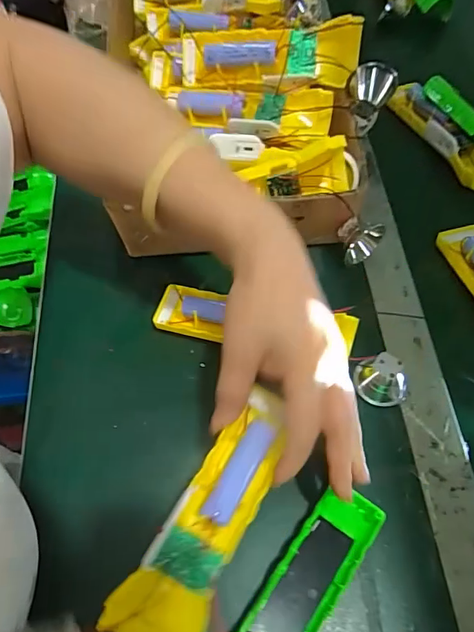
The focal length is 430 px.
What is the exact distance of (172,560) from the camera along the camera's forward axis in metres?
0.209

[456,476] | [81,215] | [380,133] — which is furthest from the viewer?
[380,133]

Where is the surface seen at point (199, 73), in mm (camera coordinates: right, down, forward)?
(-37, -219, 466)

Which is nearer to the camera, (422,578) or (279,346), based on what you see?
(279,346)

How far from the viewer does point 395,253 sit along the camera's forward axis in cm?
42.7

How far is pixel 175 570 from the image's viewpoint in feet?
0.684

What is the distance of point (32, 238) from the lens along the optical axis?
24.03 inches

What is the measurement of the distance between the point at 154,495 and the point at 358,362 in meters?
0.190

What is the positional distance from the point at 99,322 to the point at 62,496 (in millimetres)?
151

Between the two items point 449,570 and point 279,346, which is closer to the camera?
point 279,346

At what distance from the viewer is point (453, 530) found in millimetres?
281

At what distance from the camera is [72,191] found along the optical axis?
43.9cm

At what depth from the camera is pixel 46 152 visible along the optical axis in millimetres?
300

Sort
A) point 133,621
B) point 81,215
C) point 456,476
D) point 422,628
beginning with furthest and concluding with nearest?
point 81,215 > point 456,476 > point 422,628 > point 133,621

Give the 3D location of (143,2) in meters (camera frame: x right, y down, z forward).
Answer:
(-0.105, -0.333, 0.560)

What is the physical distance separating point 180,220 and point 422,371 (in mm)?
232

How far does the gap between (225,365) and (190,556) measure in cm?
11.0

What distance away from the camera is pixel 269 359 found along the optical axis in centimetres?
23.8

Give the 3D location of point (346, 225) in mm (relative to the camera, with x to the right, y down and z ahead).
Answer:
(97, -72, 406)

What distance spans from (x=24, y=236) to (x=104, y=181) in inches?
15.26

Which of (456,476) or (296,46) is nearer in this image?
(456,476)

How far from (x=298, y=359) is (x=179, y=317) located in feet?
0.532

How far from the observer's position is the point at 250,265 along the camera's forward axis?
247mm
